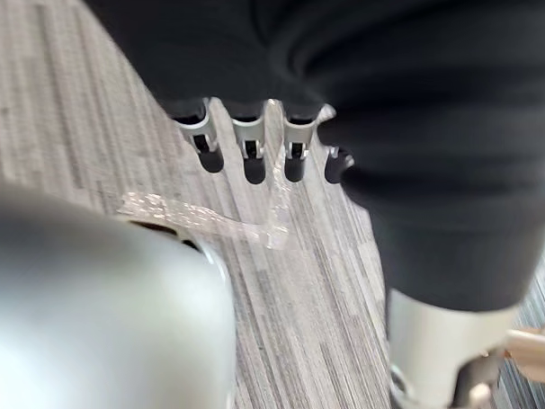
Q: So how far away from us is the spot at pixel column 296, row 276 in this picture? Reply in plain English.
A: The depth is 0.58 m.
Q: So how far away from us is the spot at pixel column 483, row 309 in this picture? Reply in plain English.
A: The depth is 0.06 m.
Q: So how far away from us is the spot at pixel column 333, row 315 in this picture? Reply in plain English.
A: The depth is 0.59 m.
